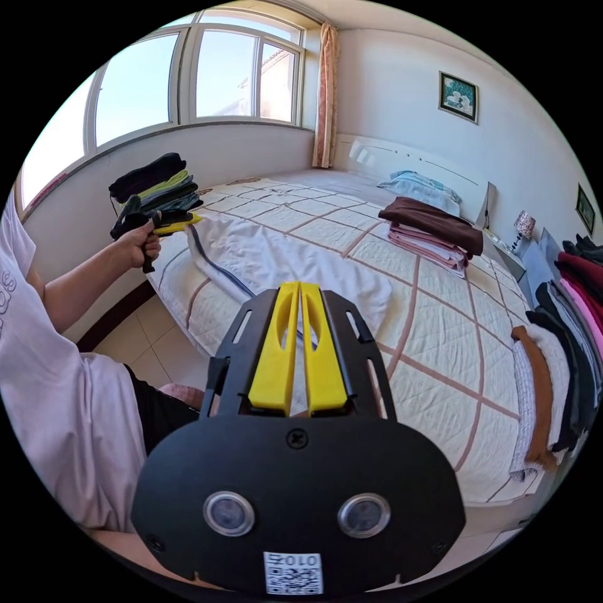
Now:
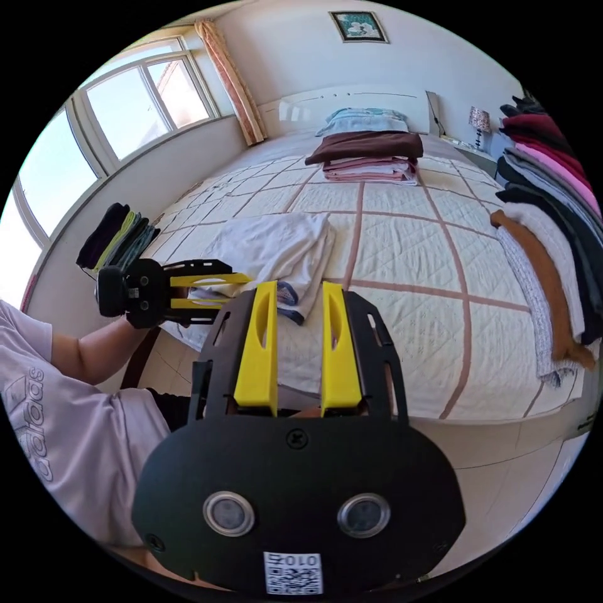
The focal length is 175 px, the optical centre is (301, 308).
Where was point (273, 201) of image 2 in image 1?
[334, 236]
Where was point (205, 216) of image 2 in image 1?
[258, 214]
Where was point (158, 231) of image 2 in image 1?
[200, 203]
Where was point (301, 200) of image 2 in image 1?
[362, 248]
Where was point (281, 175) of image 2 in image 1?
[343, 212]
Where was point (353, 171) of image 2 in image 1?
[416, 242]
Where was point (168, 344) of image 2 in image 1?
[155, 315]
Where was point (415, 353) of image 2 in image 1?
[435, 436]
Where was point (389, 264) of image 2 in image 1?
[434, 350]
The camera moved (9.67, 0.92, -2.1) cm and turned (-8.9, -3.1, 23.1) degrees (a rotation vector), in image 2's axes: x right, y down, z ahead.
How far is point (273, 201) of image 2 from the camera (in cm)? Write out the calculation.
Same point in image 1: (334, 236)
Lens distortion: too large to triangulate
Estimated depth: about 44.6 cm
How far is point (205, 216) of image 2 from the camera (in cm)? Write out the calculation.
Same point in image 1: (258, 214)
Lens distortion: too large to triangulate
Estimated depth: about 54.6 cm
